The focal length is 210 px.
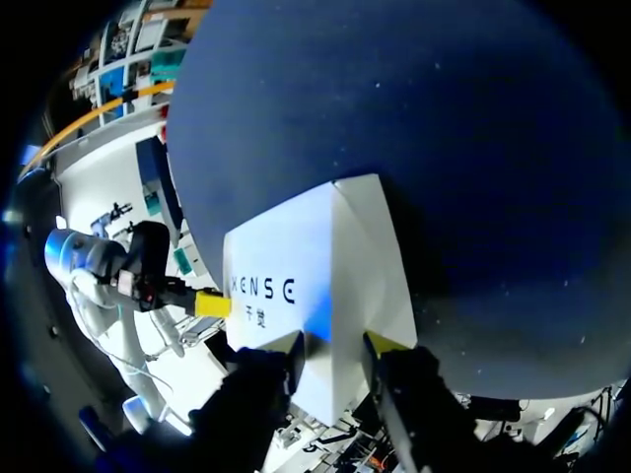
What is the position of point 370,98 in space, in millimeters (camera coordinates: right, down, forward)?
(24, -95, 99)

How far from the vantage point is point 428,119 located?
8.6 cm

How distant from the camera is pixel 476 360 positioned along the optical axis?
126 millimetres

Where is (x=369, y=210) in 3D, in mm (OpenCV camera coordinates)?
(21, -23, 107)

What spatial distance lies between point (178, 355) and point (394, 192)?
5.977 ft

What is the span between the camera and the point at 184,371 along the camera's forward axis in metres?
2.207

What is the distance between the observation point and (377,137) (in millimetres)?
110

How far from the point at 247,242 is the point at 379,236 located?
0.108 meters

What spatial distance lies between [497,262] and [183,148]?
1.926 ft

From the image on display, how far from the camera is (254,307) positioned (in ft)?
0.499

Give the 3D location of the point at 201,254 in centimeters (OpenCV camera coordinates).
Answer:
(-44.4, 0.6, 61.6)

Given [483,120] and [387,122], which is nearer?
[483,120]

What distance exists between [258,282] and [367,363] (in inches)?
3.75

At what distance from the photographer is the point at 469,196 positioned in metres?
0.091

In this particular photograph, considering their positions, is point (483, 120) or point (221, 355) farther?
point (221, 355)

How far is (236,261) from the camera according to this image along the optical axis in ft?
0.608

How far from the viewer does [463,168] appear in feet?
0.285

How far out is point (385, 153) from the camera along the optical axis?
113 mm

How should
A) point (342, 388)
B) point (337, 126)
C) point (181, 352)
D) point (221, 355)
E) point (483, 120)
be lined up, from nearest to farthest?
point (483, 120) < point (342, 388) < point (337, 126) < point (181, 352) < point (221, 355)

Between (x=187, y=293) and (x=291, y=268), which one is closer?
(x=291, y=268)

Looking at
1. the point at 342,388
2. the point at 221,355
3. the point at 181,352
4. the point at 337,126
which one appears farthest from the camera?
the point at 221,355

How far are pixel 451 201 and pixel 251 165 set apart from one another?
20.0cm

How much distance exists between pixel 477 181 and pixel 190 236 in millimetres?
2973
